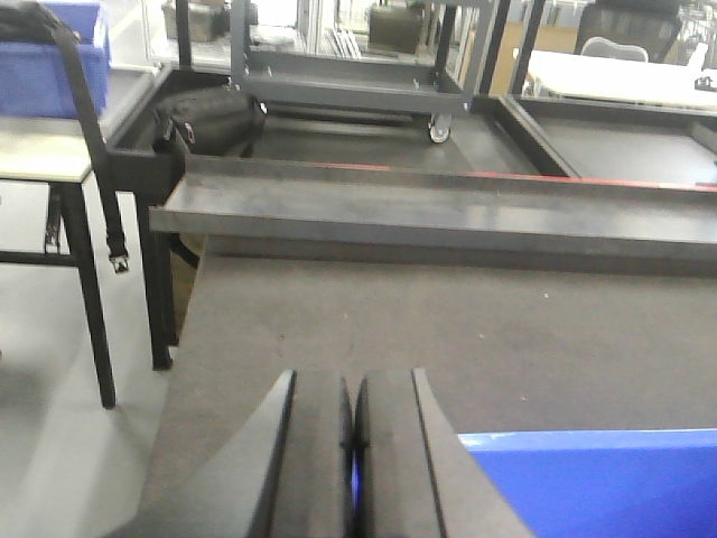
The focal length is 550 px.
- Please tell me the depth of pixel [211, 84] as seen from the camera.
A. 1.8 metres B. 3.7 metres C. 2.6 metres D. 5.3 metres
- A
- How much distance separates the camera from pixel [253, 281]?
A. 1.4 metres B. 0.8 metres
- B
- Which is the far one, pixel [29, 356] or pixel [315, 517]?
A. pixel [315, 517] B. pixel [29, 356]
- B
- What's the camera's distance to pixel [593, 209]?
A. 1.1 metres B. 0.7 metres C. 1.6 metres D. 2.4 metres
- A
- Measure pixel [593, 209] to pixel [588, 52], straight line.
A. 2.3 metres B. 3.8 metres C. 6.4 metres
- A
